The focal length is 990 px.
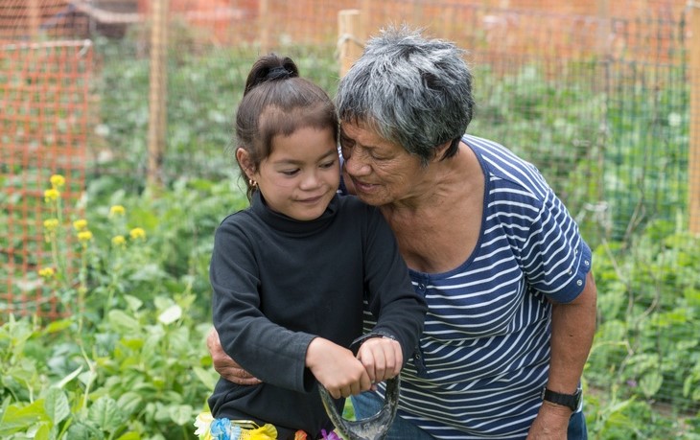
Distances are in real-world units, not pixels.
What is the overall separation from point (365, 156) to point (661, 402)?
2.62m

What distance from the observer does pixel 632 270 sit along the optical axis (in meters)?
4.93

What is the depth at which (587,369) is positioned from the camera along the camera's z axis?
4312 millimetres

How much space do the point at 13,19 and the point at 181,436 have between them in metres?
7.98

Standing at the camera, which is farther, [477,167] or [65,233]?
[65,233]

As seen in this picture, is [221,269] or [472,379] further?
[472,379]

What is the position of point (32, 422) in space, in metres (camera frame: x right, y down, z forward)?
(-1.02, 0.65, 3.19)

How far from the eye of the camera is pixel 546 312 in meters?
2.83

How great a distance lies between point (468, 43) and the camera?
35.1 feet

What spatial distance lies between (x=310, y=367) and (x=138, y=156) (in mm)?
5778

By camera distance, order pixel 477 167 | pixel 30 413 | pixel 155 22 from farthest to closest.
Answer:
pixel 155 22, pixel 30 413, pixel 477 167

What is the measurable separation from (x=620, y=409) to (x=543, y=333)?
3.23 feet

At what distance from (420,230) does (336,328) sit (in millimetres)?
385

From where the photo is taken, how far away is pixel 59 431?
334 centimetres

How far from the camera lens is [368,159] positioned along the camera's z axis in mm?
2373

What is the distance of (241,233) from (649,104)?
5426mm

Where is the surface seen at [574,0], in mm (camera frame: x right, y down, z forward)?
(3022, -2952, 13336)

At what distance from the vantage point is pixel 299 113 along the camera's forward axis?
7.38ft

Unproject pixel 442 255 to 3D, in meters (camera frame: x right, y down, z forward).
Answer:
(0.24, 0.09, 2.60)

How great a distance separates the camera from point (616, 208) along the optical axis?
6012mm

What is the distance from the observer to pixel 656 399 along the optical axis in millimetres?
4375

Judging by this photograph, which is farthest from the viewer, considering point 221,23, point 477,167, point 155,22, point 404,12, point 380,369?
point 221,23

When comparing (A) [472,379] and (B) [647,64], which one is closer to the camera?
(A) [472,379]
